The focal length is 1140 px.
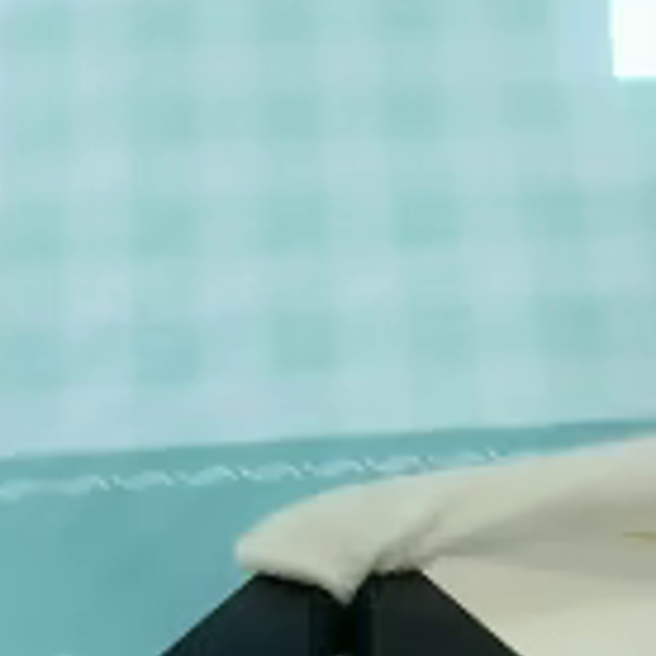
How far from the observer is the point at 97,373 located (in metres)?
0.648

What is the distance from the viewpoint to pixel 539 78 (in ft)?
2.422

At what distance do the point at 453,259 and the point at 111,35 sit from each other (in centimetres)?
26.3

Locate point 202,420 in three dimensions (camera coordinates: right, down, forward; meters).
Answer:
(-0.070, 0.052, 0.637)

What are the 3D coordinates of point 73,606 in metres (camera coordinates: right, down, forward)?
(-0.133, 0.146, 0.594)

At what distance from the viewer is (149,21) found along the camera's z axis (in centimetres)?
74.7

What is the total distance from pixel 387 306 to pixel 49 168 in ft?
0.726

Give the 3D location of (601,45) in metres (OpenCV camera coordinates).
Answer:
(0.178, -0.184, 0.750)

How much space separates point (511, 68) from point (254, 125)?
169mm

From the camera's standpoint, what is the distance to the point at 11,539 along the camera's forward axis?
1.996ft

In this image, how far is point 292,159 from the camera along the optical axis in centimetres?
71.1

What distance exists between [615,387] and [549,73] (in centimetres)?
21.9

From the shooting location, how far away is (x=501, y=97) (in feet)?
2.402

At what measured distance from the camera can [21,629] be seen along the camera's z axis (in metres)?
0.589

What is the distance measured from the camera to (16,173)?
0.699 meters

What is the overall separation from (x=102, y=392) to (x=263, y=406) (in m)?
0.091

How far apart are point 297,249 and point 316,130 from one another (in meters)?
0.085

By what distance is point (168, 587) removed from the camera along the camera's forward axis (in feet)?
1.958
